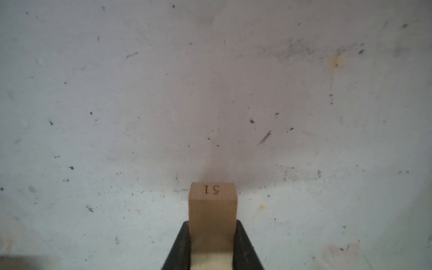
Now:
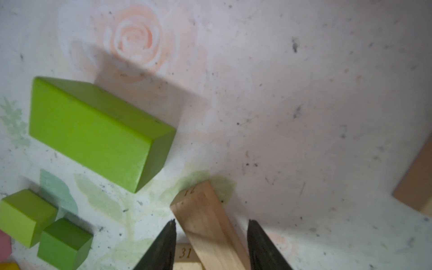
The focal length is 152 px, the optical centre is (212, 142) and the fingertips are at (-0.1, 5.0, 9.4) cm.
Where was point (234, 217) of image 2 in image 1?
out of view
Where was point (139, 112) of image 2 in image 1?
out of view
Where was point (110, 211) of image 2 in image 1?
out of view
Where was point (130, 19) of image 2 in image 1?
out of view
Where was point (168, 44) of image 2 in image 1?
[8, 235]
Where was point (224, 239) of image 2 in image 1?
out of view
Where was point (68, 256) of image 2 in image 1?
out of view
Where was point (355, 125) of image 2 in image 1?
[154, 234]
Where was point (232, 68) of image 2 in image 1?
[59, 232]
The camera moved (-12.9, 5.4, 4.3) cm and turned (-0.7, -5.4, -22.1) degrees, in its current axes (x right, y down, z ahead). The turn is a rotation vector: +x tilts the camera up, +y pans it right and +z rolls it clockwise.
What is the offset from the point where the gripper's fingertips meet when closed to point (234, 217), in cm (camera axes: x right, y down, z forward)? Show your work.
In image 1: out of view, so can't triangulate
Depth by eye ~ 10.3 cm
Right of the camera ~ 1.5 cm
Down from the camera ~ 4.8 cm
From the fingertips = (right, down, depth) - fingertips = (1.5, 4.8, 10.3) - (-0.1, 5.0, 9.4) = (1.6, -0.2, 0.9) cm
Between the fingers? maybe
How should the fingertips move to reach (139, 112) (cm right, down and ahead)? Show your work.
In image 1: out of view, so can't triangulate
Depth by eye ~ 8.7 cm
Right of the camera = (x - centre x) * depth / focal length = (139 - 212) * 8.7 / 152 = -4.2 cm
Down from the camera = (y - centre y) * depth / focal length = (112 - 142) * 8.7 / 152 = -1.7 cm
From the fingertips = (right, down, depth) - fingertips = (-4.2, -1.7, 8.7) - (-0.1, 5.0, 9.4) = (-4.1, -6.7, -0.7) cm
Between the fingers? no
